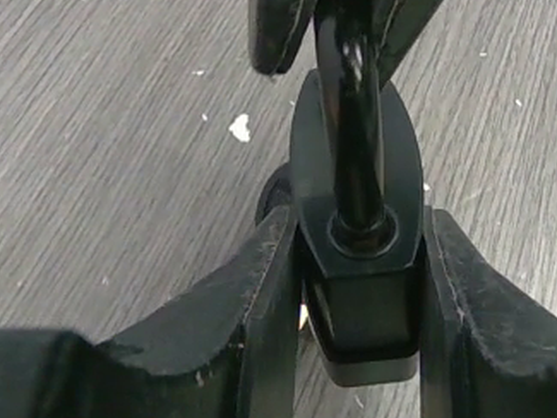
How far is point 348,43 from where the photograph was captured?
0.094 meters

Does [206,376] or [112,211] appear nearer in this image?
[206,376]

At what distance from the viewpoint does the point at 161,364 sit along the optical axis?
71 millimetres

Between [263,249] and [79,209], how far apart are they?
0.366 feet

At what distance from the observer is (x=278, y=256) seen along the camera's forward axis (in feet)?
0.368

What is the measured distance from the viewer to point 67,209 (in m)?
0.212

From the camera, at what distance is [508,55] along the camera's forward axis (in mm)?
235

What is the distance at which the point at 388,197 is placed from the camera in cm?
12.0

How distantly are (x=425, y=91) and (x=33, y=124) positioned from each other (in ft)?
0.427

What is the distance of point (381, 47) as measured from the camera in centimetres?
9.7

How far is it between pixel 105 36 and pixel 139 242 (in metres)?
0.081

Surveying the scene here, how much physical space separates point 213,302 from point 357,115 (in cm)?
3.4

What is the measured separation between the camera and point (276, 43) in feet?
0.320

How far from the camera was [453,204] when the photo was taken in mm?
209

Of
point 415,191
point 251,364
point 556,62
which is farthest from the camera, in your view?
point 556,62

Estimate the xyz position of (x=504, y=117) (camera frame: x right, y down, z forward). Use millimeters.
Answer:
(78, -31, 223)

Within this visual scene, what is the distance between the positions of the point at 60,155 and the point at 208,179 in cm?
4.7

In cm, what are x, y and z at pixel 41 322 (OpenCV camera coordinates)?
(-6.4, 3.1, 19.7)

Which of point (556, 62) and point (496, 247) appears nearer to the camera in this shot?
point (496, 247)

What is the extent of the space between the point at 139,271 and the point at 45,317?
27 millimetres

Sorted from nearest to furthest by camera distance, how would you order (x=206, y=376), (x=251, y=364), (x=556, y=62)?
(x=206, y=376)
(x=251, y=364)
(x=556, y=62)

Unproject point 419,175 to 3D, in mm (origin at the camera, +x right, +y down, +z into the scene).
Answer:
(26, -6, 121)
